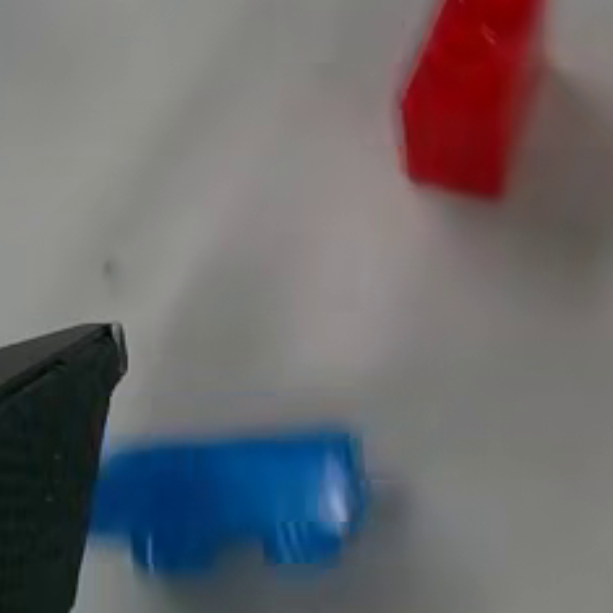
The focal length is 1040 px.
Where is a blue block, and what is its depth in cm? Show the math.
Location: (283, 494)
Edges: (225, 440), (231, 547)
Size in the image = √((231 - 225)² + (547 - 440)²) = 107 px
Physical size ≈ 1.3 cm
Depth = focal length · physical size / size in the image = 1040 · 1.3 / 107 = 12.6 cm
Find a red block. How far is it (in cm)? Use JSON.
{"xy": [470, 89], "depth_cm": 14.7}
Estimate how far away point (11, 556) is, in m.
0.074
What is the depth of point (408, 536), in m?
0.134
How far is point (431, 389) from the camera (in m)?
0.146
